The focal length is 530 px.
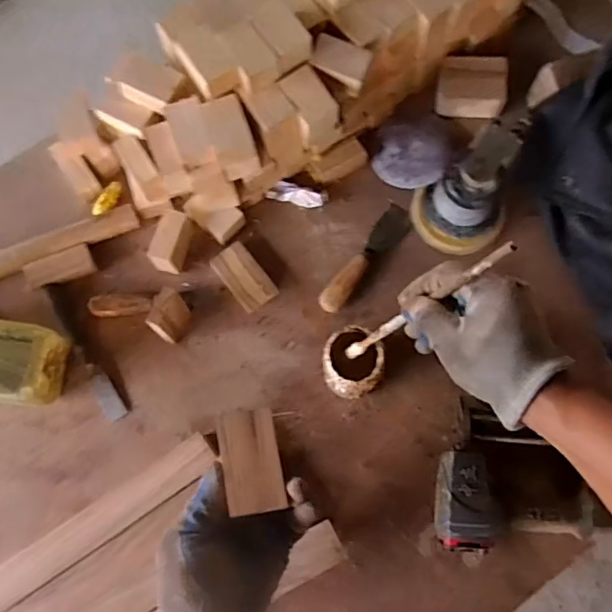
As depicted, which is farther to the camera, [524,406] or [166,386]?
[166,386]

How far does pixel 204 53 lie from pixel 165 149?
0.354ft

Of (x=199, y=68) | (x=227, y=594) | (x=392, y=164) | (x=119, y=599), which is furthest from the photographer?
(x=392, y=164)

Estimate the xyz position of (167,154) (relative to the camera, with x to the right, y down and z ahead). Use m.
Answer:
(-0.154, -0.161, 0.628)

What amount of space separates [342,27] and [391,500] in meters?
0.556

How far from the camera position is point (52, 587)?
531mm

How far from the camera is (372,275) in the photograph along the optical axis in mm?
681

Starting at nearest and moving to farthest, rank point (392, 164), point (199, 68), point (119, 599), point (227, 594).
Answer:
point (227, 594) → point (119, 599) → point (199, 68) → point (392, 164)

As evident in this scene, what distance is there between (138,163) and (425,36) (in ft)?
1.205

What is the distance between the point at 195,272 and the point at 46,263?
6.93 inches

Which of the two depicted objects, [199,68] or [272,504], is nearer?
[272,504]

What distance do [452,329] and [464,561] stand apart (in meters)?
0.322

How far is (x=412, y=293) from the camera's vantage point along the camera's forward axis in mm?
456

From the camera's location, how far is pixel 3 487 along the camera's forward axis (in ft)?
1.967

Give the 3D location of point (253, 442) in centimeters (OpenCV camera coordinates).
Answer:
(-4.2, 11.1, 41.0)

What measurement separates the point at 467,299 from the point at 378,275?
0.273 meters

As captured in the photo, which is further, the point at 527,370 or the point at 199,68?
the point at 199,68

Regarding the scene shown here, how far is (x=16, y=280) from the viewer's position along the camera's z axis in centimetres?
67.2

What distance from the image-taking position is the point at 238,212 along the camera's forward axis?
68.8 cm

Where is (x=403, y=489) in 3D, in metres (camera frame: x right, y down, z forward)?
(0.116, 0.221, 0.602)

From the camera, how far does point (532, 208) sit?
718 mm

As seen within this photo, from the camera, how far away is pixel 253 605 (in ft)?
1.208

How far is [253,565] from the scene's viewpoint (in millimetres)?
382
